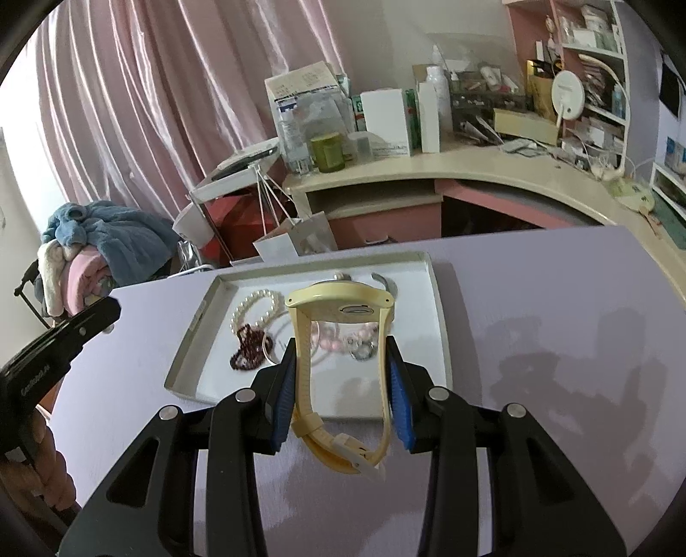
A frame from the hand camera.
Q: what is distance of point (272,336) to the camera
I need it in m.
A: about 0.292 metres
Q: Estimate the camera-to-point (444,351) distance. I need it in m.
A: about 0.217 metres
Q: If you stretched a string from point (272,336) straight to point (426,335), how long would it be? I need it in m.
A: about 0.169 metres
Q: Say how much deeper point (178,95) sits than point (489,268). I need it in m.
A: about 0.369 metres
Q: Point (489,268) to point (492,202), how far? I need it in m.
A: about 0.345 metres
